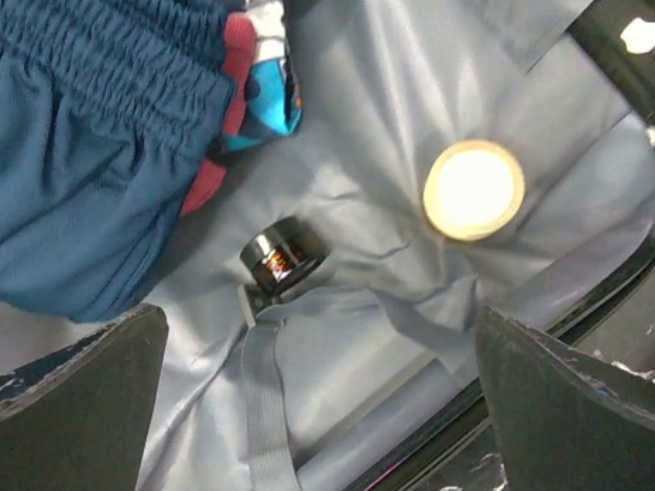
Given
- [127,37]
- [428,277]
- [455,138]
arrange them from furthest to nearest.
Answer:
1. [455,138]
2. [428,277]
3. [127,37]

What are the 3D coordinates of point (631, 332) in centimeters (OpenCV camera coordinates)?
(20.1, 5.7, 36.3)

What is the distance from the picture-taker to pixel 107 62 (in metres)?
0.250

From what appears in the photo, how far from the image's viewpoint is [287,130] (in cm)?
33.3

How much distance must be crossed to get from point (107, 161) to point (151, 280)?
0.330 ft

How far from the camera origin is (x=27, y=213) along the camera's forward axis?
0.262m

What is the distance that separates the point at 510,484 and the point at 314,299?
0.219 meters

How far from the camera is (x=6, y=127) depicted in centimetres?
24.7

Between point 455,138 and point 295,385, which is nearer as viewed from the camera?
point 295,385

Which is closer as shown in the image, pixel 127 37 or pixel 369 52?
pixel 127 37

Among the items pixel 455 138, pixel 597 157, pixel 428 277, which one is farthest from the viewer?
pixel 455 138

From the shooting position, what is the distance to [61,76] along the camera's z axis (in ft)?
0.809

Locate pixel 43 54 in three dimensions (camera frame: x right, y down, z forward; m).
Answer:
(-0.126, -0.084, 0.242)

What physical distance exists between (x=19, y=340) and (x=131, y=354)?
0.260 metres

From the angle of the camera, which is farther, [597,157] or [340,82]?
[340,82]

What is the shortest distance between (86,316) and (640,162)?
309 mm

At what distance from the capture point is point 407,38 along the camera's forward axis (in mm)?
364

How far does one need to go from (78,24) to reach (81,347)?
18.8cm

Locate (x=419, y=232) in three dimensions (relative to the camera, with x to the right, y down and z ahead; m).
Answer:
(0.059, -0.008, 0.356)

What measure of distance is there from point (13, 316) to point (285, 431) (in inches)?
7.37

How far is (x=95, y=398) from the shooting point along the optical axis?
0.342 feet

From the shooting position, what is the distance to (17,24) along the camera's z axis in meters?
0.236

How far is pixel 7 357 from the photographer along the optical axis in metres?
0.325
